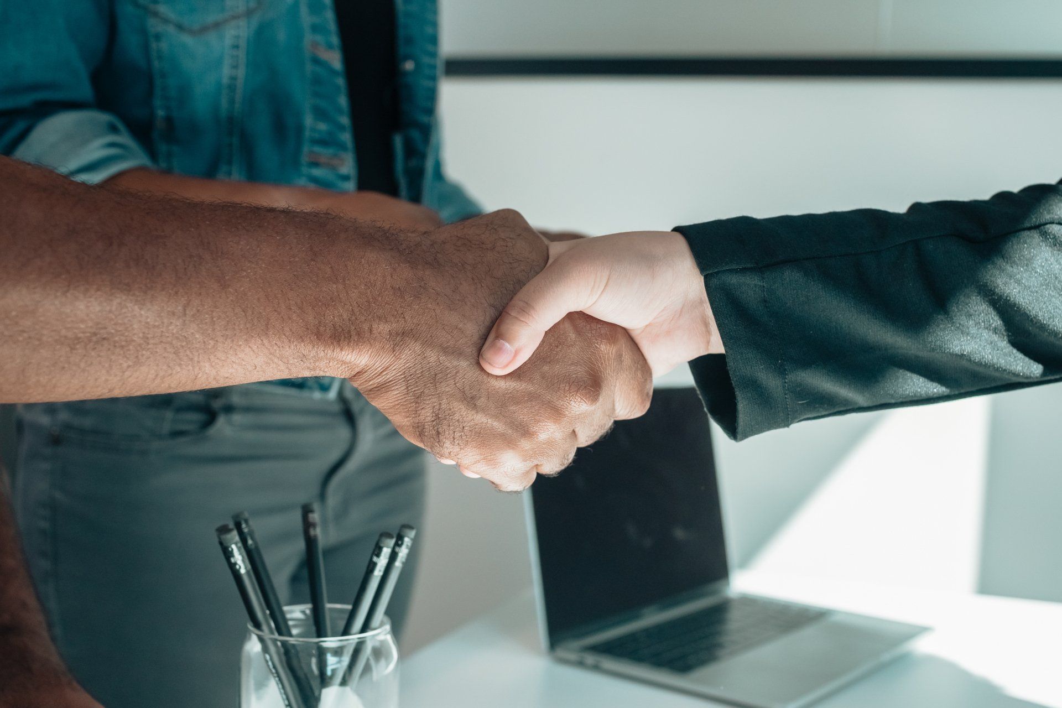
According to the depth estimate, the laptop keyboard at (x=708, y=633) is 4.5 ft from the camera.
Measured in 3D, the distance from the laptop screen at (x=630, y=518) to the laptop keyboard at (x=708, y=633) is 0.5 ft.
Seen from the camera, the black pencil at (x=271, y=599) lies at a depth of 3.1 ft.
